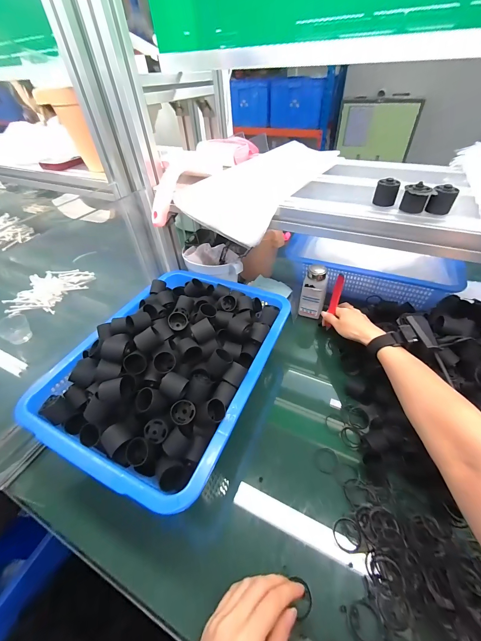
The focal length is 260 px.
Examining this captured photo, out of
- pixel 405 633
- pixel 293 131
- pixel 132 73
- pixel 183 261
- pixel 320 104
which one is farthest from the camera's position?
pixel 293 131

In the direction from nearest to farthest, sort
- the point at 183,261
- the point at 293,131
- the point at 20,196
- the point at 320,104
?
the point at 183,261, the point at 20,196, the point at 320,104, the point at 293,131

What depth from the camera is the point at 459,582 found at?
30.6 centimetres

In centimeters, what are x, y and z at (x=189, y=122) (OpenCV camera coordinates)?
(-12.8, -49.9, 63.1)

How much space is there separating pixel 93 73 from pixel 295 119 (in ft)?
7.96

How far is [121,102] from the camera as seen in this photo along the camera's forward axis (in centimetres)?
39.8

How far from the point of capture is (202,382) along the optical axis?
371 mm

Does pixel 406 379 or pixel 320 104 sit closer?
pixel 406 379

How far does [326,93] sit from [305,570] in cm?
280.8

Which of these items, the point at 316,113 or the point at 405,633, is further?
the point at 316,113

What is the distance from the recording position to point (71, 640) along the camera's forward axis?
24.15 inches

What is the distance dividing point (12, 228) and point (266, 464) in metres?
1.25

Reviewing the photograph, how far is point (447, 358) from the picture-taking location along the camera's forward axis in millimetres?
419

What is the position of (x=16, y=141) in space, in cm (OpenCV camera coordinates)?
(-54.0, -43.5, 62.0)

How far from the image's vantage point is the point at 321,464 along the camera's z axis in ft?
1.36

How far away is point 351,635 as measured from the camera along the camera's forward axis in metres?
0.30

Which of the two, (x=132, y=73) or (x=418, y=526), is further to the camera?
(x=132, y=73)

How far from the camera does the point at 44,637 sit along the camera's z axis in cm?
61.7

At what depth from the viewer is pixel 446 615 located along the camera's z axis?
29.5 cm

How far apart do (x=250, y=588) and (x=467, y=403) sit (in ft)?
1.02

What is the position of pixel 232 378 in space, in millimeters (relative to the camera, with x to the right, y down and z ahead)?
(-12, 82, 382)

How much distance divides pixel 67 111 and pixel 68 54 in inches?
5.75

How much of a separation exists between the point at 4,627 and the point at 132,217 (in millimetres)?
972
